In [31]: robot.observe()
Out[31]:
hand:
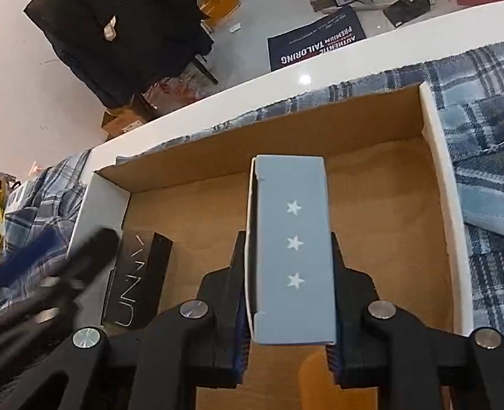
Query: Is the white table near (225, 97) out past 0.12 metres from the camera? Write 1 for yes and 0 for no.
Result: 1
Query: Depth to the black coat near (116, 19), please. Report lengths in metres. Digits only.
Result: 1.138
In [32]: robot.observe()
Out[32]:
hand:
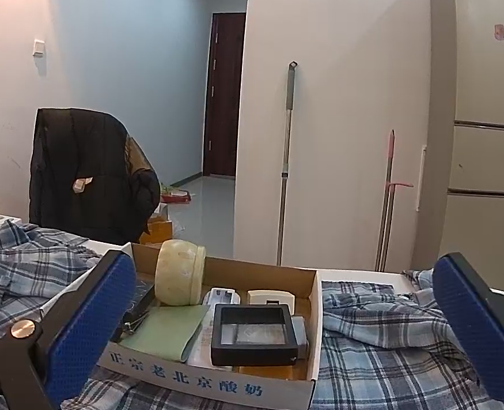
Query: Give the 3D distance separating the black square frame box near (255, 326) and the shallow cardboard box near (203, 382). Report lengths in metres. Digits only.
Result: 0.090
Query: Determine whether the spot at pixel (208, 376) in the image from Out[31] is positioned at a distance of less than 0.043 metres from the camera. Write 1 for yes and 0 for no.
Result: 0
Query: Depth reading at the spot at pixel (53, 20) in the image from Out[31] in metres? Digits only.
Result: 1.095
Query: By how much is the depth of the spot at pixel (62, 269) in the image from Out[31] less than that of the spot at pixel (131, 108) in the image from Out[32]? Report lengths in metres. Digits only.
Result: 2.789
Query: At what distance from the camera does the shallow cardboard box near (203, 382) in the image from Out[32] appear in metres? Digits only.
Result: 0.246
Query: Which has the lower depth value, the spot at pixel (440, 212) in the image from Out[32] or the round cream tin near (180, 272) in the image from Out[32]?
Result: round cream tin near (180, 272) in the image from Out[32]
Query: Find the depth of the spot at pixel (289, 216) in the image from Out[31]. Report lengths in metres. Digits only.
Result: 0.095
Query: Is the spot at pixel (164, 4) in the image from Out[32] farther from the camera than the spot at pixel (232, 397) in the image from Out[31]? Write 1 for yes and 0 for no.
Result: 1
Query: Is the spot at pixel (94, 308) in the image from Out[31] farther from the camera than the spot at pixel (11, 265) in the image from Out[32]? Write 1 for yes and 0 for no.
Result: 0
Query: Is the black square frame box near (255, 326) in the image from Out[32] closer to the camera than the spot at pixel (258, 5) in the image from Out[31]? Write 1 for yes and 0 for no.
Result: 1
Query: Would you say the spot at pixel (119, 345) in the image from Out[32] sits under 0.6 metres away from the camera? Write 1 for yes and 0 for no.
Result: 1
